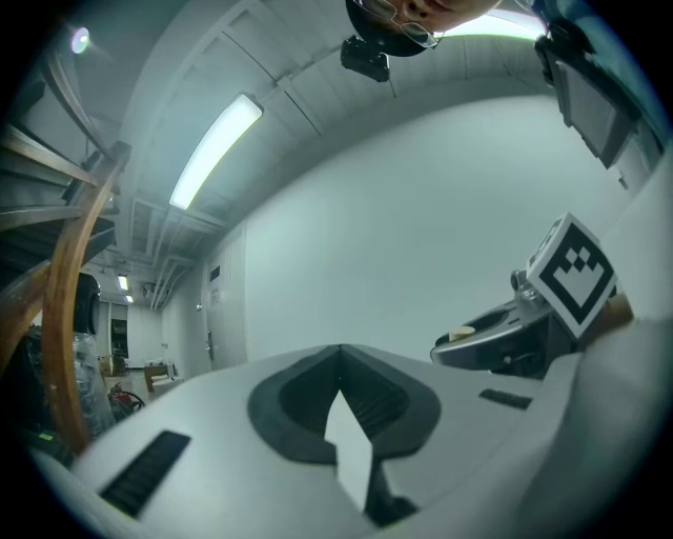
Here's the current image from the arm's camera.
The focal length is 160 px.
Checking: how far is the surface at (251,162) from my camera right now (m)? No need to be exact. Digits only.

1.01

Checking: how far is the surface at (273,320) from my camera right now (m)? No need to be exact. Digits only.

0.82

Checking: how far is the surface at (211,180) from my camera right now (m)? No need to be exact. Digits only.

1.02

Checking: how far is the surface at (301,211) from my camera right now (m)? No need to be exact. Digits only.

0.87

Checking: how far is the surface at (317,213) from my camera right now (m)? No need to be exact. Digits only.

0.81

Checking: how far is the surface at (368,307) from my camera right now (m)? No need to be exact. Digits only.

0.60

Give me the depth of the surface at (257,139). [m] No need to be exact. Digits only.

0.85

Find the real distance, not the image one, between the surface at (211,180) and the surface at (257,139). [m] No need to be exact. Digits only.

0.54

